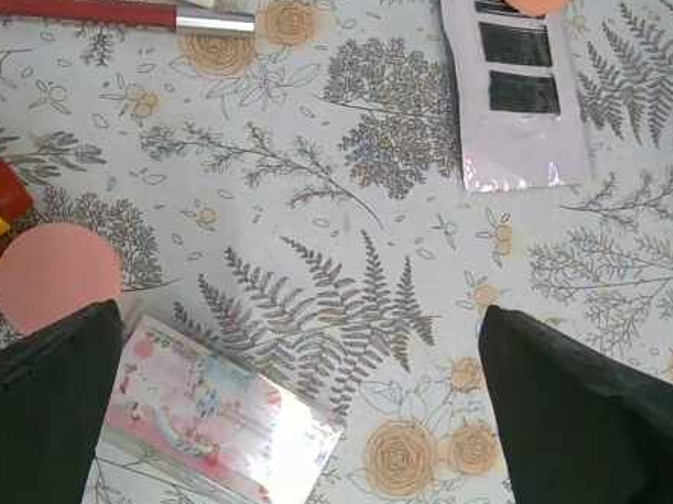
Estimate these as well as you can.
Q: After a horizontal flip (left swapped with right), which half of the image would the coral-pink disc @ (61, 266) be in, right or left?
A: right
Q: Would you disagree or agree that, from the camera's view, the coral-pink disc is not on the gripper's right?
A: agree
